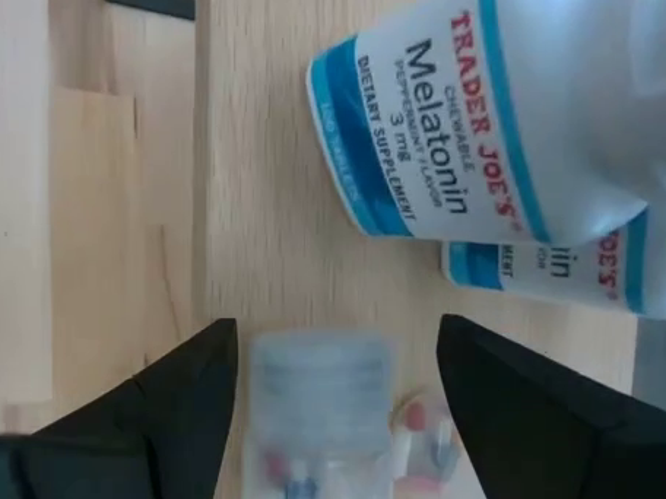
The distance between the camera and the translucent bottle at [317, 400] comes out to 12.0 cm.
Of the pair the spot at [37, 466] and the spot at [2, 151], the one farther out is the spot at [2, 151].
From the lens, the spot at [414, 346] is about 14.2 cm away.
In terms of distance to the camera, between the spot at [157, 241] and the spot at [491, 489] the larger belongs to the spot at [157, 241].
